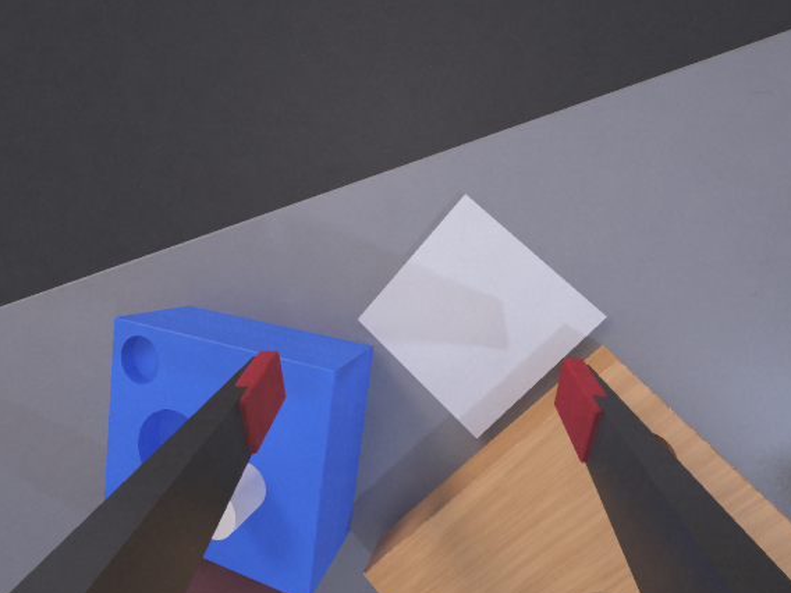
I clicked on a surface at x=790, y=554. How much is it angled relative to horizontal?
0°
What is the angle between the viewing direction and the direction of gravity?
20°
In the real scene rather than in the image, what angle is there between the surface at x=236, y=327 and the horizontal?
90°
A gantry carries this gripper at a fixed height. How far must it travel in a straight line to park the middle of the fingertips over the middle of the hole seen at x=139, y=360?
134 millimeters
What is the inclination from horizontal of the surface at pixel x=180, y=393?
0°
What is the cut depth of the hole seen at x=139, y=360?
6 millimeters
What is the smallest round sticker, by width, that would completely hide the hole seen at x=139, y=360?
23 millimeters
